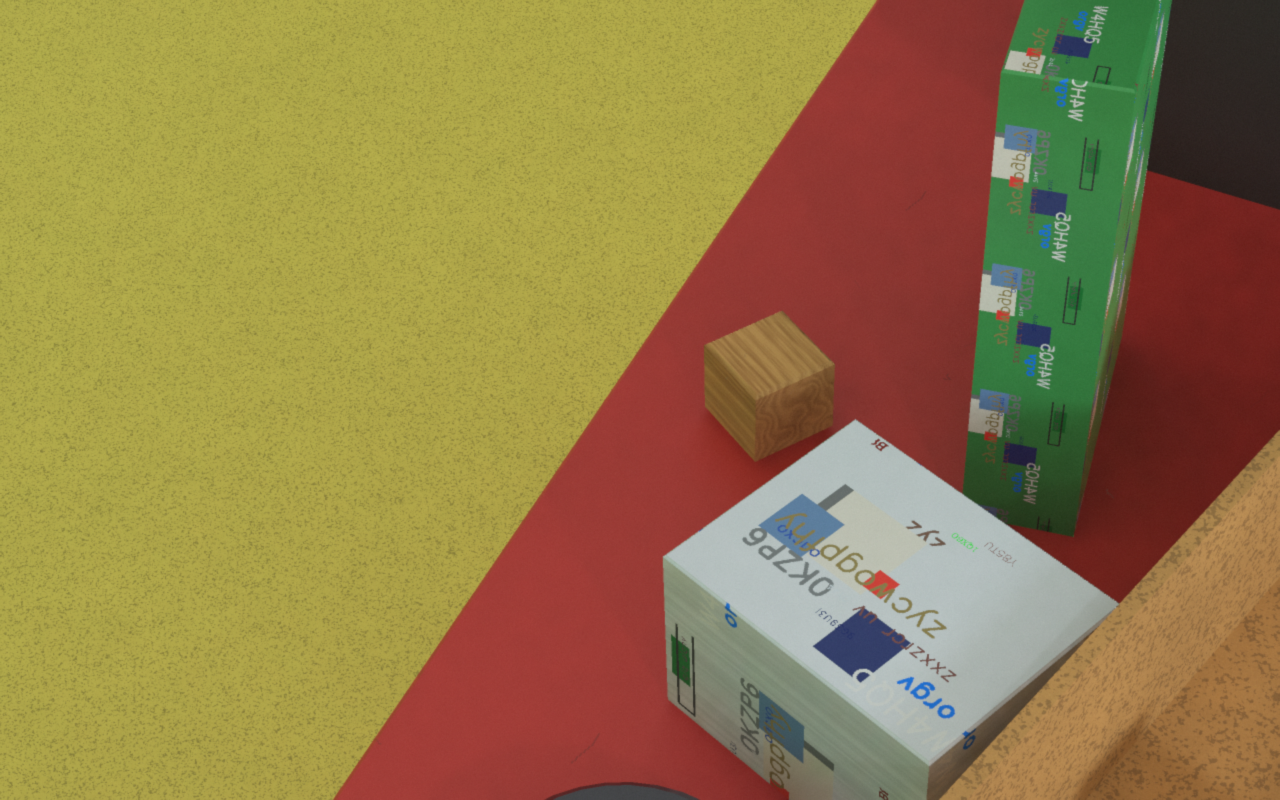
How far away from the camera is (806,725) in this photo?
0.684 m

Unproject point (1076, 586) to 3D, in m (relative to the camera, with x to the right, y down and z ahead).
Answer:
(0.122, 0.052, 0.685)

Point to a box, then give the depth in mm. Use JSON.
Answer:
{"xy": [1059, 249], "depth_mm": 706}

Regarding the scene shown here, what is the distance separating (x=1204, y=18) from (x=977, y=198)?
0.346 feet

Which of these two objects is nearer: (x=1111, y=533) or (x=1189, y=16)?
(x=1111, y=533)

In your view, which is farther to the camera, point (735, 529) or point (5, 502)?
point (5, 502)

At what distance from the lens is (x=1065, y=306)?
720 millimetres

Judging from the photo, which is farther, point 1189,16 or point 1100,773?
point 1189,16

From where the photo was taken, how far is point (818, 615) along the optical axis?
0.680 metres

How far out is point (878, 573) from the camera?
0.690 metres

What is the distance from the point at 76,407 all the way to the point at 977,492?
107.9 centimetres

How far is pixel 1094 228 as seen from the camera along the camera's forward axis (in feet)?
2.286

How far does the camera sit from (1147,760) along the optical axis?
719 millimetres

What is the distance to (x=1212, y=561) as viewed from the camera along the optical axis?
701 millimetres

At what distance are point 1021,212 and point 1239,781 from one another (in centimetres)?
17.8

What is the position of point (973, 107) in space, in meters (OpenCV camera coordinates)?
(0.129, -0.113, 0.946)

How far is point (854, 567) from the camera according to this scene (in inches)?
27.25

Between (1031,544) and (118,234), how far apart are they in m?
1.290
